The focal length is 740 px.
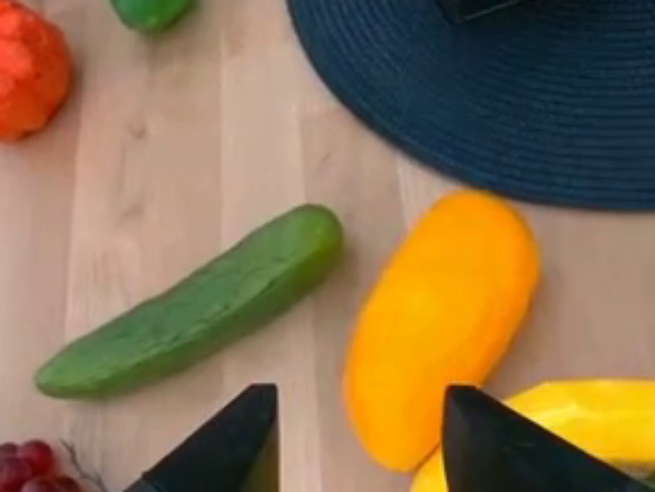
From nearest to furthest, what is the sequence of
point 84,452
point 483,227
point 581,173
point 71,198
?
point 483,227 → point 581,173 → point 84,452 → point 71,198

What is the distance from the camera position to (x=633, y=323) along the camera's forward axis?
296 mm

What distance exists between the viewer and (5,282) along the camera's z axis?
1.354 ft

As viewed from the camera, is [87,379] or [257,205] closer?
[87,379]

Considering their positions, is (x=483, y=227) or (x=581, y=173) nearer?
(x=483, y=227)

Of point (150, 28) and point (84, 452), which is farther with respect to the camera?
point (150, 28)

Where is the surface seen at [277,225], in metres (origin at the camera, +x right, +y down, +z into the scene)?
(-0.023, -0.009, 0.330)

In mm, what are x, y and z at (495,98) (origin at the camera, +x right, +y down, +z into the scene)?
(78, -68, 351)

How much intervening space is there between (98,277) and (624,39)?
28.4cm

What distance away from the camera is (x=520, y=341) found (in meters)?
0.307

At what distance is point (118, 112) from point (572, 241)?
10.45 inches

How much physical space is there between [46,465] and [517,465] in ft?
1.043

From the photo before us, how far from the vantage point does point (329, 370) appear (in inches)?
12.95

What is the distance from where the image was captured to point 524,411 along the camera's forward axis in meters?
0.264

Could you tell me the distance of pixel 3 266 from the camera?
0.417m

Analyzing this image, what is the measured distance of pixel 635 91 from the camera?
331mm

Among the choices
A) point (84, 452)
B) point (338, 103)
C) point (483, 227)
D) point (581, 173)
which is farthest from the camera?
point (338, 103)

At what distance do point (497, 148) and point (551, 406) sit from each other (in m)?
0.129

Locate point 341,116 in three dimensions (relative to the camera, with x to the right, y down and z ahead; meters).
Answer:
(0.006, -0.065, 0.380)

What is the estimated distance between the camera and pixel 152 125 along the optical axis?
1.375ft

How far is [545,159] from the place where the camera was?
13.07 inches

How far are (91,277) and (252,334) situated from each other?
106 mm

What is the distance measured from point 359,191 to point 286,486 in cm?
14.2
